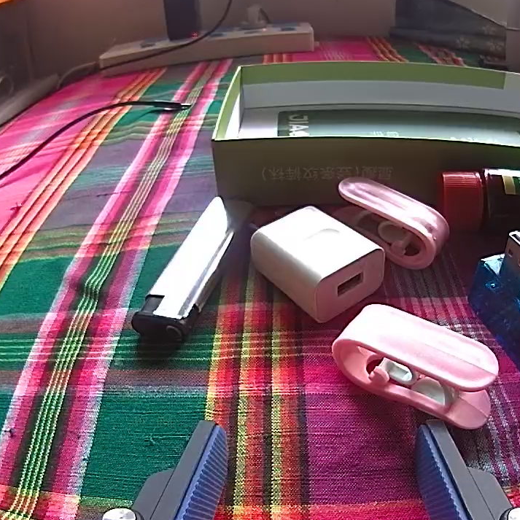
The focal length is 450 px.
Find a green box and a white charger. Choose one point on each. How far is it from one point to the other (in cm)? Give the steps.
Green box: pixel (289, 109), depth ≈ 29.8 cm
White charger: pixel (318, 260), depth ≈ 15.0 cm
Offset across the image ≈ 13.2 cm
Depth offset = 29.8 − 15.0 = 14.8 cm
Total distance = √(offset across the image² + depth offset²) = √(13.2² + 14.8²) = 19.8 cm
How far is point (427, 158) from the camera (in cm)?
18.9
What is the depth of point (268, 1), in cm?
49.0
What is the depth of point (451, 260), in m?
0.185
